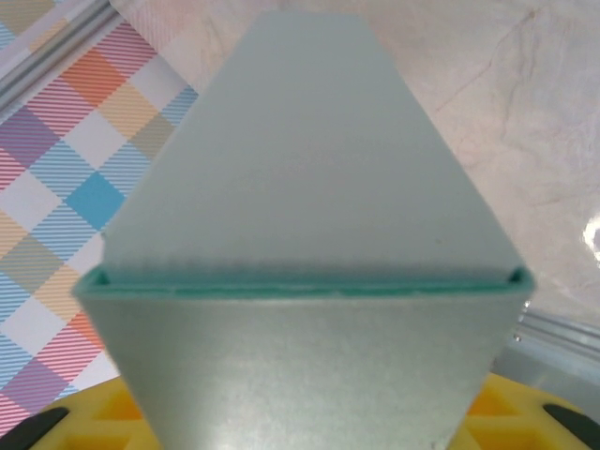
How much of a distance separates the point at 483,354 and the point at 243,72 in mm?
65

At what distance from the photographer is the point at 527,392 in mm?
65

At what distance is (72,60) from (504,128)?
797 mm

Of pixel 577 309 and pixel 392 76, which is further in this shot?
pixel 577 309

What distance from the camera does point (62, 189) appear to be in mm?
728

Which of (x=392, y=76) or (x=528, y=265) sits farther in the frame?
(x=528, y=265)

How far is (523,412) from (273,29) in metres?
0.097

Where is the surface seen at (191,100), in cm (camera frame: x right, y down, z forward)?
(-22.1, -26.7, 78.2)

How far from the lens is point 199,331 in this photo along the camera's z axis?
0.045 m

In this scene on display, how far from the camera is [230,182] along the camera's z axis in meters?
0.053

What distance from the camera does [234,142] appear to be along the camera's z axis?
59 millimetres

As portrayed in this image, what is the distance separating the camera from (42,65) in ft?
2.253

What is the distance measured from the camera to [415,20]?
0.216m

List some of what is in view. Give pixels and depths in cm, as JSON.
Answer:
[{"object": "box", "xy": [309, 187], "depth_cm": 5.2}]

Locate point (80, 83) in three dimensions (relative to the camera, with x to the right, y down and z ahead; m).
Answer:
(-0.430, -0.284, 0.728)

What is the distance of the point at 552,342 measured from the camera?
0.402m

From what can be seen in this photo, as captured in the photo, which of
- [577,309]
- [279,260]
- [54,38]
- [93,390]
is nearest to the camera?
[279,260]

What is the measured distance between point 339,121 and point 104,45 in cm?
85.3
